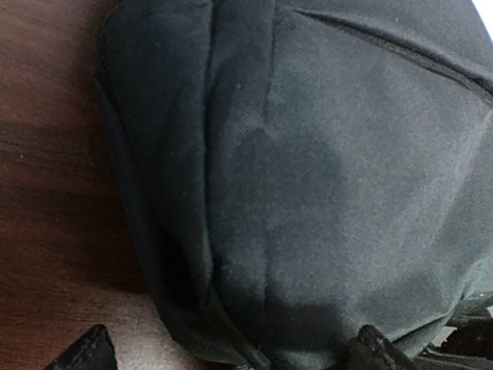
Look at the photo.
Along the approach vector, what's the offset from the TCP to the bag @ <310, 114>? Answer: 3.5 cm
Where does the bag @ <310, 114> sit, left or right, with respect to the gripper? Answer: right
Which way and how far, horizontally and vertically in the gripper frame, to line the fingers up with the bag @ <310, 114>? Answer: 2.3 cm to the right, then 5.9 cm up
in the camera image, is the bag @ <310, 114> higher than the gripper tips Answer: yes
